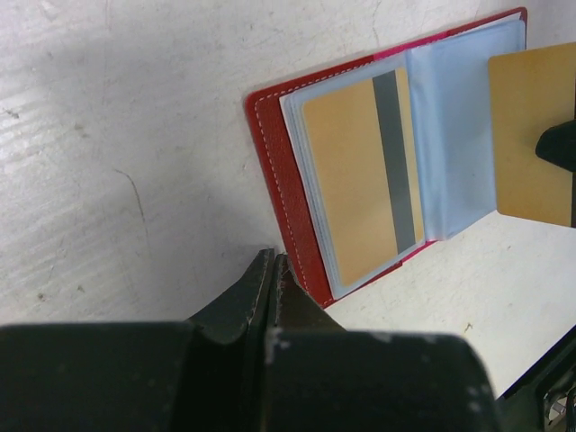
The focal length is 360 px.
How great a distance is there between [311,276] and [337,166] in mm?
50

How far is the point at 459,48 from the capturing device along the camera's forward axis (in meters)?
0.16

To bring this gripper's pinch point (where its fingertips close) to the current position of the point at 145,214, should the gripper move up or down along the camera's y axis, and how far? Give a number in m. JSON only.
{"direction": "up", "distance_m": 0.019}

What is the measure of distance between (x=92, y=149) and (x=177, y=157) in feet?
0.09

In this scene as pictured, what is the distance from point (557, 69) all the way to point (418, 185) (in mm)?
73

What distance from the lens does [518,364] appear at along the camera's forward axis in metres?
0.30

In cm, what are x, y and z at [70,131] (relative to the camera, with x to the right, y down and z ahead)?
(-6.6, -2.7, 10.7)

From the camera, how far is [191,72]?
0.12 metres

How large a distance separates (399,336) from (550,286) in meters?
0.32

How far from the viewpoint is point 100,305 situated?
126mm

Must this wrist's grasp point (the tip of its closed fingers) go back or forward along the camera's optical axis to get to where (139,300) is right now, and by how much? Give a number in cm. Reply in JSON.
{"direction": "back", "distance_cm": 1.8}

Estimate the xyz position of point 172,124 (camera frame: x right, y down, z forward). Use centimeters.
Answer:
(-3.9, -3.2, 12.0)

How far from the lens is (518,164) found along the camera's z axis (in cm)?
17.6

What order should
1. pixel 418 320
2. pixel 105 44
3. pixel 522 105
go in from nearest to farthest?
pixel 105 44 < pixel 522 105 < pixel 418 320

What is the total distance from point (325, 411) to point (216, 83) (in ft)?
0.38

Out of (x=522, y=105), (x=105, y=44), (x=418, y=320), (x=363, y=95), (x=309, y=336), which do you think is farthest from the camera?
(x=418, y=320)

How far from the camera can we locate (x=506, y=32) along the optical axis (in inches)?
6.97

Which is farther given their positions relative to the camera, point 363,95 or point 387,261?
point 387,261

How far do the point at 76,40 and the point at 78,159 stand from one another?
0.04 m

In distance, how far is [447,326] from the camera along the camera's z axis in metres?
0.23

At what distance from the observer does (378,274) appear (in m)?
0.18

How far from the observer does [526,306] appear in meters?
0.27

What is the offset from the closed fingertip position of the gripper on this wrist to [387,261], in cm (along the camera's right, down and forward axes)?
(5.5, 0.3, 2.4)

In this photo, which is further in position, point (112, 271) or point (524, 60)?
point (524, 60)

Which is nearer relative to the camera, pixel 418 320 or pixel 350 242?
pixel 350 242

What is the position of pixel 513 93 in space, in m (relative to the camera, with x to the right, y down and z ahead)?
(0.107, -0.060, 0.165)

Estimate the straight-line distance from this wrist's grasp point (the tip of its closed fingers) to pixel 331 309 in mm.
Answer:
49
